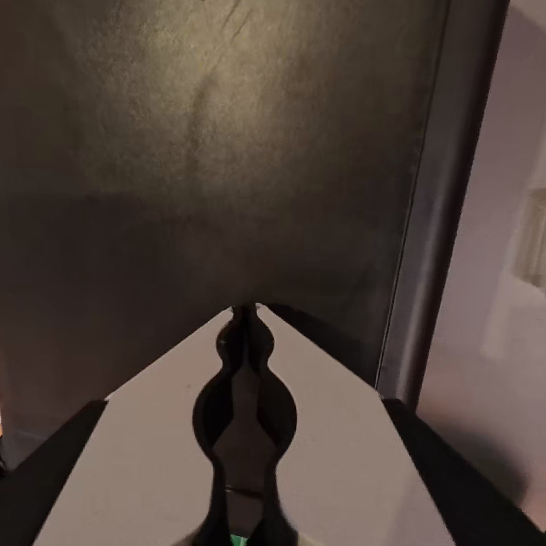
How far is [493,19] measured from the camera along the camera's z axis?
0.131 metres

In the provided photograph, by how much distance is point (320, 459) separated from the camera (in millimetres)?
79

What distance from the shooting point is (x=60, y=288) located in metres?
0.167

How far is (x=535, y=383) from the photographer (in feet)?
1.134

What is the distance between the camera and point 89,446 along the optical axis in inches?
3.12

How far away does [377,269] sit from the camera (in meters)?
0.143

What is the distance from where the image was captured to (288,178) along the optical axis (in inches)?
5.70
